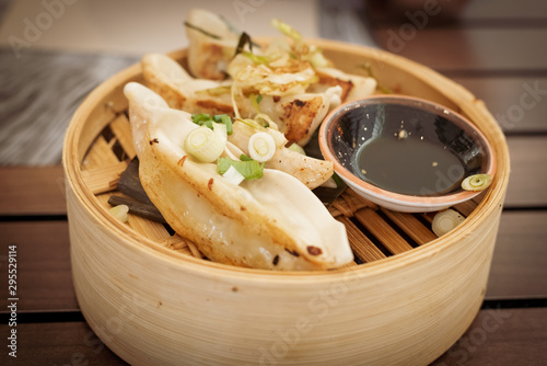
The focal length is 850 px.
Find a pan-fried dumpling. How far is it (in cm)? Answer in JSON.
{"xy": [228, 205], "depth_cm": 33.3}
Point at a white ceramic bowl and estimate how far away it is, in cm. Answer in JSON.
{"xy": [414, 130], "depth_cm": 39.5}
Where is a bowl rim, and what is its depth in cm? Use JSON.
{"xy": [386, 193], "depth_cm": 34.8}
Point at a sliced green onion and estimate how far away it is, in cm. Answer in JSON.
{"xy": [241, 167], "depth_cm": 34.7}
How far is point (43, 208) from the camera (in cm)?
43.9
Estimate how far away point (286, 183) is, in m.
0.344
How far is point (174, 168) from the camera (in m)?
0.345
